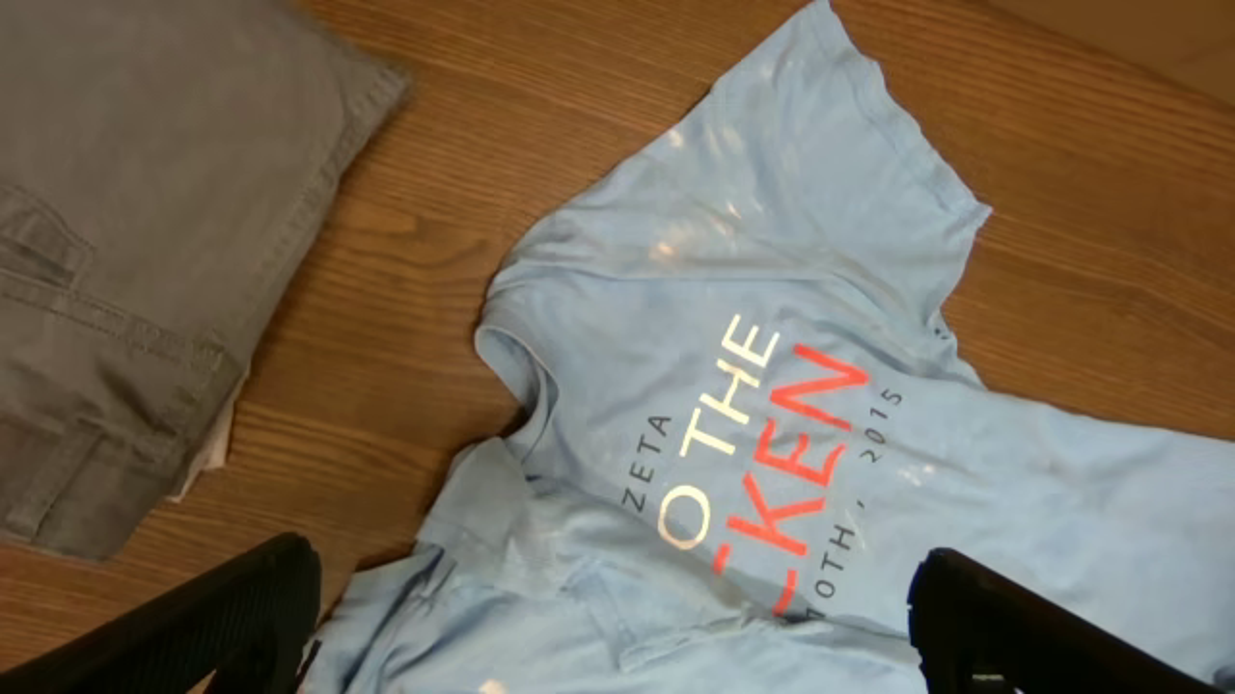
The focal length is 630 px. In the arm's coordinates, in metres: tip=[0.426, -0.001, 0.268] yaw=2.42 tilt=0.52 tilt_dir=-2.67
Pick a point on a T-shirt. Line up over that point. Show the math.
T-shirt: at (768, 425)
Spot straight below the gripper: (519, 417)
Gap right in the picture ~ 0.153 m
Gap up in the picture ~ -0.006 m
Picture right, in the arm's axes = (cos(yaw), sin(yaw)) = (cos(2.42), sin(2.42)) = (-0.751, 0.661)
Picture up, in the arm's axes = (-sin(yaw), cos(yaw)) = (-0.661, -0.751)
Move = gap right * picture right + gap up * picture up = 0.153 * (-0.751, 0.661) + (-0.006) * (-0.661, -0.751) = (-0.111, 0.106) m
Target = tip + move = (0.426, -0.001) + (-0.111, 0.106) = (0.315, 0.105) m
Length of the move = sqrt((-0.111)**2 + 0.106**2) = 0.153 m
Already lined up (within 0.02 m)? 0.153 >= 0.02, so no
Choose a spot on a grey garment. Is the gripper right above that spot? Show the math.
Grey garment: at (195, 108)
Spot straight below the gripper: (519, 417)
Gap right in the picture ~ -0.143 m
Gap up in the picture ~ 0.138 m
Picture right, in the arm's axes = (cos(yaw), sin(yaw)) = (cos(2.42), sin(2.42)) = (-0.751, 0.661)
Picture up, in the arm's axes = (-sin(yaw), cos(yaw)) = (-0.661, -0.751)
Move = gap right * picture right + gap up * picture up = -0.143 * (-0.751, 0.661) + 0.138 * (-0.661, -0.751) = (0.016, -0.198) m
Target = tip + move = (0.426, -0.001) + (0.016, -0.198) = (0.442, -0.199) m
Length of the move = sqrt(0.016**2 + (-0.198)**2) = 0.199 m
Lined up (within 0.02 m)? 0.199 >= 0.02, so no
